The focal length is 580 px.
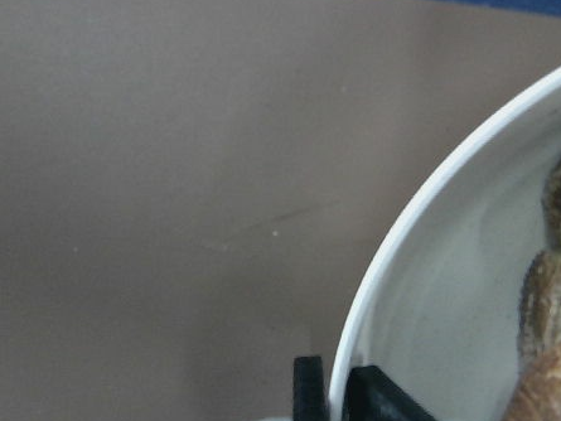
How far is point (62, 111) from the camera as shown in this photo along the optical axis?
0.14m

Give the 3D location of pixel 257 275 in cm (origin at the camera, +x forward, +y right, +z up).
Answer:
(15.8, -0.6, -1.7)

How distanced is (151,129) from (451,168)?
7.6cm

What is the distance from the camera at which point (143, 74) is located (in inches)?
5.50

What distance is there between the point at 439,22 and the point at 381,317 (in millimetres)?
76

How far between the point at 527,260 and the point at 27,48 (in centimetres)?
13.5

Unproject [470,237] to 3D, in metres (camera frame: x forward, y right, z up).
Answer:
(0.152, 0.050, -0.007)

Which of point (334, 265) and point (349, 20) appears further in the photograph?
point (334, 265)

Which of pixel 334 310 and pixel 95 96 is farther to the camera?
pixel 334 310

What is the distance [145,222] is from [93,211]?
13 millimetres

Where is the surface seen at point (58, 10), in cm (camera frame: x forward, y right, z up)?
(13.4, -5.1, 4.6)

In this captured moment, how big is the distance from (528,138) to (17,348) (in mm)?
144

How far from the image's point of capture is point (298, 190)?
5.96 inches

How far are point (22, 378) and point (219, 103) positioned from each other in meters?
0.09

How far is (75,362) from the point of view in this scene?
0.534ft

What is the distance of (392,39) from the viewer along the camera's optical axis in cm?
14.1

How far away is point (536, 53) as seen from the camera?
0.472 ft

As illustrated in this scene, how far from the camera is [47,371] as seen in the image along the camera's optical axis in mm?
163

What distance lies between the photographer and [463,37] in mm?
141

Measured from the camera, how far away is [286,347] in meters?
0.17
